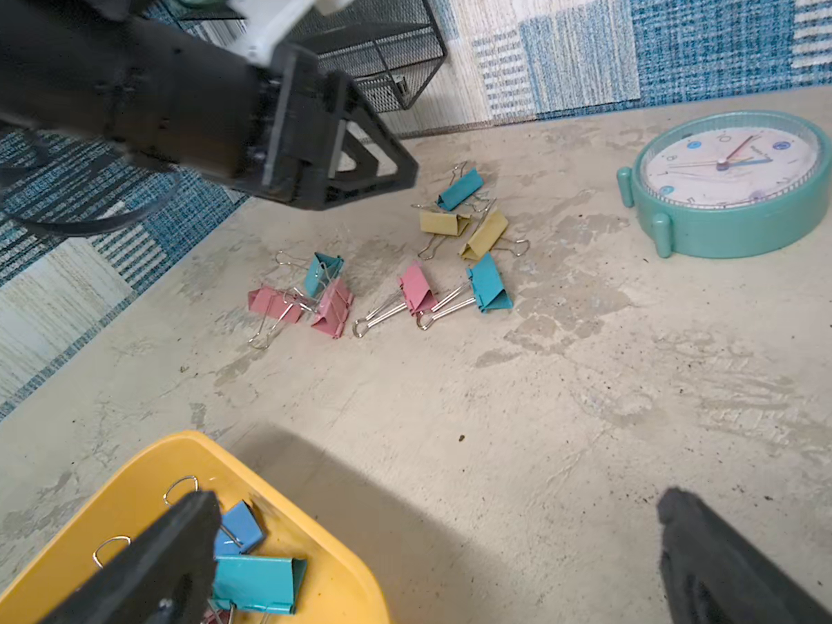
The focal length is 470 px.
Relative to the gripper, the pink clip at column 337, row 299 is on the left.
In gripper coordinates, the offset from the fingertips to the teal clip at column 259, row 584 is 10 cm left, 18 cm down and 10 cm forward.
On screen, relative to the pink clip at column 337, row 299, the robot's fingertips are lower.
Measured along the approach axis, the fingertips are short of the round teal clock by 26 cm.
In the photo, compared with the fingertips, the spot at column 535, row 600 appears lower.
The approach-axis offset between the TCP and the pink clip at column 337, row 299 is 31 cm.
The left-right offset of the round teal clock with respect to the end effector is 21 cm right.
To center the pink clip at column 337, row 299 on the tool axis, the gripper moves 10 cm left and 14 cm down.
